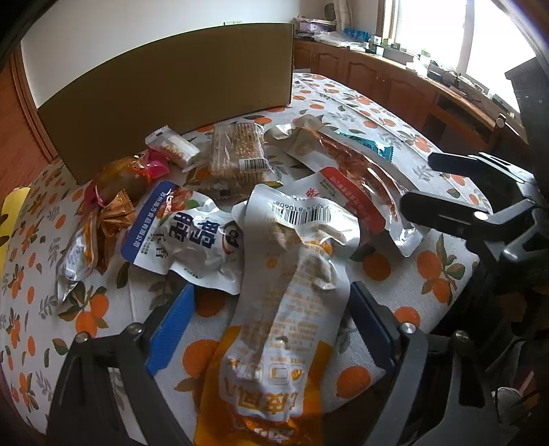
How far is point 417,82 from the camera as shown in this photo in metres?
0.793

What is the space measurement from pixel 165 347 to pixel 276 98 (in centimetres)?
28.7

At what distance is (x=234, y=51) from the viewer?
166 millimetres

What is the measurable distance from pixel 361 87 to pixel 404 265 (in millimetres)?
1617

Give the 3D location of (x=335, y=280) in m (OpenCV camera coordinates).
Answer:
(0.032, 0.027, 0.102)

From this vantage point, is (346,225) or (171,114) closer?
(346,225)

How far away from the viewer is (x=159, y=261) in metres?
0.122

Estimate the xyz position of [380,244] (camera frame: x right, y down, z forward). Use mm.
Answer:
(77, 12, 136)

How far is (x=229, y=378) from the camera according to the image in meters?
0.077

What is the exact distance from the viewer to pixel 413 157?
204 mm

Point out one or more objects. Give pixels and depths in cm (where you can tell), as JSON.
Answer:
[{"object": "cluttered low wooden cabinets", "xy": [377, 75], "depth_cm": 101.8}, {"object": "bright window", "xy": [446, 31]}]

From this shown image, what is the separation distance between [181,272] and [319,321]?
3.18 inches

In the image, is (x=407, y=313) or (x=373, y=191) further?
(x=373, y=191)

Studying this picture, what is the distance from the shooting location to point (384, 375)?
85 mm

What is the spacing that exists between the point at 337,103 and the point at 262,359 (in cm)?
33.7

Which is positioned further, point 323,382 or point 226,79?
point 226,79

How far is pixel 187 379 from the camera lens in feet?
0.283

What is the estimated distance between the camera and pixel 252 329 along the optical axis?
93 mm
